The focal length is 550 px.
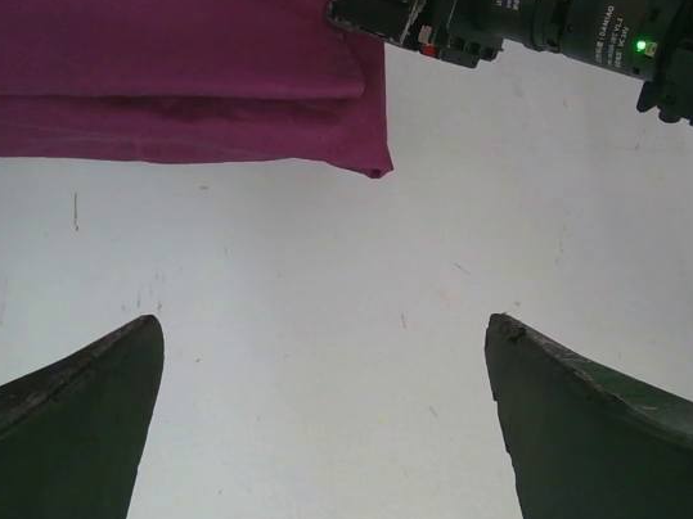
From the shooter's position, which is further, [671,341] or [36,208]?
[671,341]

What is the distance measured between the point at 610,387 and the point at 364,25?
0.30 metres

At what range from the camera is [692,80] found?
0.775ft

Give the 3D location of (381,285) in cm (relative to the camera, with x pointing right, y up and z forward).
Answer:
(2.6, -2.0, 41.5)

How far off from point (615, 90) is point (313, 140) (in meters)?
0.35

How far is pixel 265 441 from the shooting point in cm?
36.7

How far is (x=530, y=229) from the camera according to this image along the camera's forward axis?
47.2 cm

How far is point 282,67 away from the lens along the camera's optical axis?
0.33 meters

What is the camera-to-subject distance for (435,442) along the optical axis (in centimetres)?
41.0

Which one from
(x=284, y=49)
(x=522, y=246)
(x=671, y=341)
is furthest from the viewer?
(x=671, y=341)

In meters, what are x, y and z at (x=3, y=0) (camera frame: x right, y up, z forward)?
(-0.179, 0.135, 0.281)

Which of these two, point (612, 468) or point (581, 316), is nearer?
point (612, 468)

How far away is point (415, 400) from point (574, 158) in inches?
10.40

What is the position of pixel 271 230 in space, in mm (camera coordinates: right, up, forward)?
(-53, 21, 392)

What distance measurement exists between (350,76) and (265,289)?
0.15 metres

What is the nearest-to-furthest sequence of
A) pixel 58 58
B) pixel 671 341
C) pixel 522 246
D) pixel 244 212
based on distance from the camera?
pixel 58 58, pixel 244 212, pixel 522 246, pixel 671 341

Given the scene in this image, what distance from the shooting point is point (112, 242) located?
0.35 metres

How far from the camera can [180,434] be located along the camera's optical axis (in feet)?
1.14

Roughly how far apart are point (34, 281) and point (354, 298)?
21.1cm

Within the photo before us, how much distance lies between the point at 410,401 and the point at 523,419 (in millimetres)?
296

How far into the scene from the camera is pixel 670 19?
0.24m

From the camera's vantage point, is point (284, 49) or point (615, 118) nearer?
point (284, 49)

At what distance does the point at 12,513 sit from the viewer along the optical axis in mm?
77
